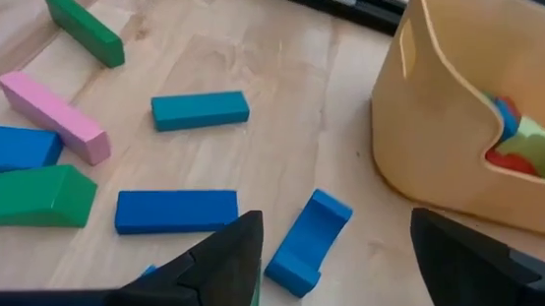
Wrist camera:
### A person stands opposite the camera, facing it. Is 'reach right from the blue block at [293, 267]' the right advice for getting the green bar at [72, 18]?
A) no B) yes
B

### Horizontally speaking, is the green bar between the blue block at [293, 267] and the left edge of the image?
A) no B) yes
B

